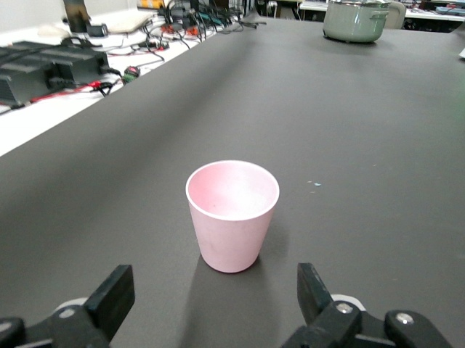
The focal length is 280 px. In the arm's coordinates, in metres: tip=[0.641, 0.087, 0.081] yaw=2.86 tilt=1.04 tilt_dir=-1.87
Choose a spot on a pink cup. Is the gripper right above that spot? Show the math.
Pink cup: pixel (233, 195)
Where the gripper would land: (219, 344)
Offset right in the picture ≈ 0.010 m
Offset up in the picture ≈ 0.113 m
Picture right, in the arm's axes = (cos(yaw), sin(yaw)) = (cos(2.86), sin(2.86)) = (-0.961, 0.278)
Picture up, in the arm's axes = (-sin(yaw), cos(yaw)) = (-0.278, -0.961)
Move = offset right × picture right + offset up × picture up = 0.010 × (-0.961, 0.278) + 0.113 × (-0.278, -0.961) = (-0.041, -0.106) m
New position = tip + move = (0.641, 0.087) + (-0.041, -0.106) = (0.600, -0.019) m
Length of the move = √((-0.041)² + (-0.106)²) = 0.114 m
Lined up (within 0.02 m)? 0.114 ≥ 0.02, so no
